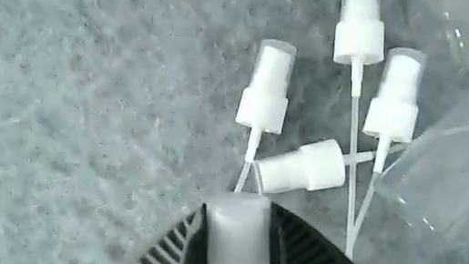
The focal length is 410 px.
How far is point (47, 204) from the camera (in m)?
0.214
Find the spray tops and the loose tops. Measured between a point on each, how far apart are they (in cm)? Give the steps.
Spray tops: at (267, 99), depth ~ 18.3 cm
Loose tops: at (303, 167), depth ~ 18.2 cm
Difference across the image ~ 3.4 cm
Depth difference = 18.3 - 18.2 = 0.1 cm
Total distance = sqrt(difference across the image**2 + depth difference**2) = sqrt(3.4**2 + 0.1**2) = 3.4 cm
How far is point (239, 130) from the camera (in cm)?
20.1
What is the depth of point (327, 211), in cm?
19.7
